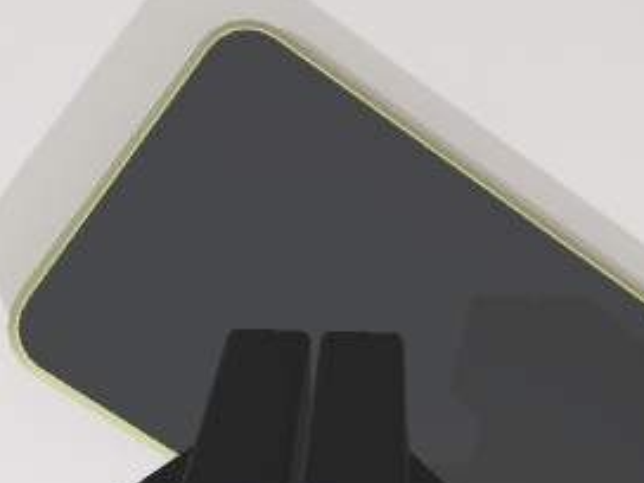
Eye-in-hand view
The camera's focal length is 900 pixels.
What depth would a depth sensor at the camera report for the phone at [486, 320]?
Approximately 16.7cm.
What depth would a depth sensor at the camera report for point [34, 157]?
Approximately 16.2cm.
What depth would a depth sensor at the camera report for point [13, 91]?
Approximately 16.1cm.
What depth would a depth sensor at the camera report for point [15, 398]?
Approximately 16.6cm.
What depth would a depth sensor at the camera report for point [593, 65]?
Approximately 17.4cm.
